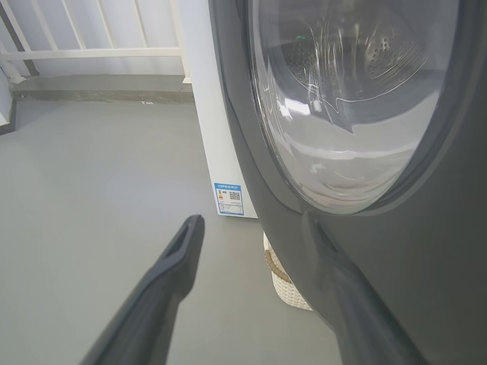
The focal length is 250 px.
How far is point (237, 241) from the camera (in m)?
0.63
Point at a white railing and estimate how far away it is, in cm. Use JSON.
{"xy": [88, 50], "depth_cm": 124.8}
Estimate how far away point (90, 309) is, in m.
0.50
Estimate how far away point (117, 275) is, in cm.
56.3
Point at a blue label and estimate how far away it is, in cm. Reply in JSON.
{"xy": [230, 199], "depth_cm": 62.0}
